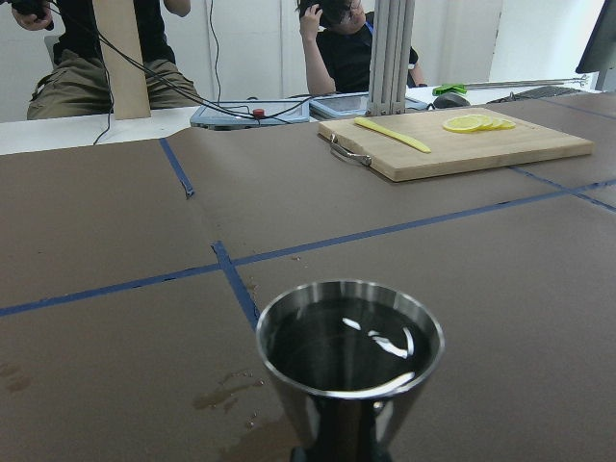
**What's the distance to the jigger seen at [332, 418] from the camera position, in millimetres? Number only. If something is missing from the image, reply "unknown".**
141

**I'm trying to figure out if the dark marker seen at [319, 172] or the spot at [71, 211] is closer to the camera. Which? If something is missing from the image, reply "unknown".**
unknown

